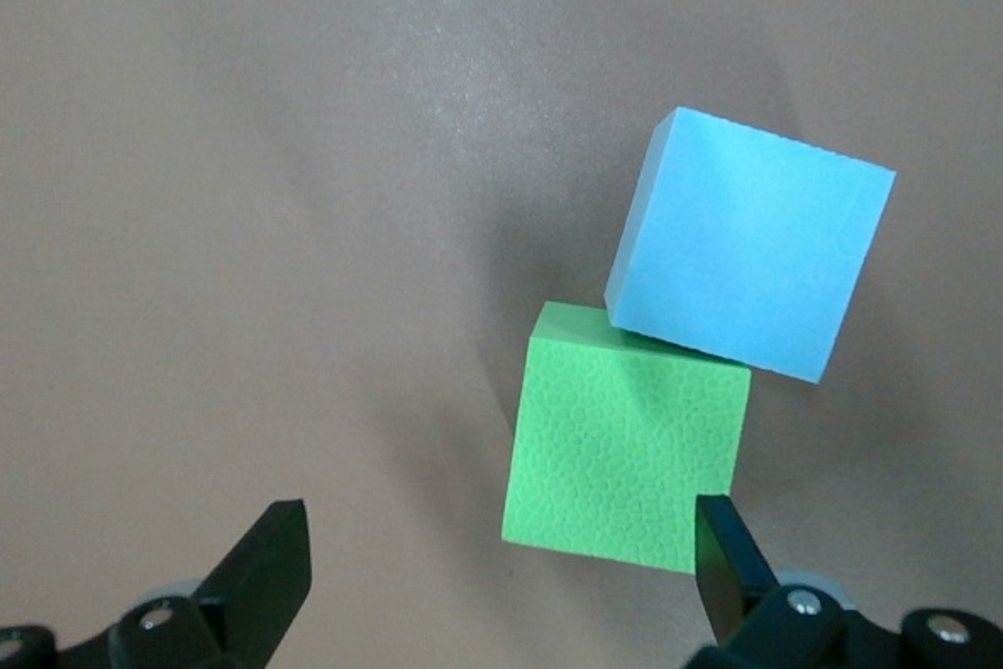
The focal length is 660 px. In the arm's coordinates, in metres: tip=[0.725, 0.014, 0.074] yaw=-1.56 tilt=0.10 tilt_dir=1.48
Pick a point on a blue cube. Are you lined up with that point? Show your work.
Blue cube: pixel (751, 224)
Spot straight below the gripper: (513, 477)
Gap right in the image ≈ 0.065 m
Gap up in the image ≈ 0.069 m
Image right, in the arm's axes = (cos(yaw), sin(yaw)) = (cos(-1.56), sin(-1.56)) = (0.011, -1.000)
Image up, in the arm's axes = (-sin(yaw), cos(yaw)) = (1.000, 0.011)
Move = gap right · image right + gap up · image up = 0.065 · (0.011, -1.000) + 0.069 · (1.000, 0.011) = (0.070, -0.064) m
Goal = tip + move = (0.725, 0.014) + (0.070, -0.064) = (0.795, -0.050) m
Distance to move = √(0.070² + (-0.064)²) = 0.095 m
Lined up (within 0.02 m)? 0.095 ≥ 0.02, so no
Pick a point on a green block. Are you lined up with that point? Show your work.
Green block: pixel (631, 419)
Spot straight below the gripper: (513, 477)
Gap right in the image ≈ 0.032 m
Gap up in the image ≈ 0.018 m
Image right, in the arm's axes = (cos(yaw), sin(yaw)) = (cos(-1.56), sin(-1.56)) = (0.011, -1.000)
Image up, in the arm's axes = (-sin(yaw), cos(yaw)) = (1.000, 0.011)
Move = gap right · image right + gap up · image up = 0.032 · (0.011, -1.000) + 0.018 · (1.000, 0.011) = (0.018, -0.032) m
Goal = tip + move = (0.725, 0.014) + (0.018, -0.032) = (0.743, -0.018) m
Distance to move = √(0.018² + (-0.032)²) = 0.037 m
Lined up (within 0.02 m)? 0.037 ≥ 0.02, so no
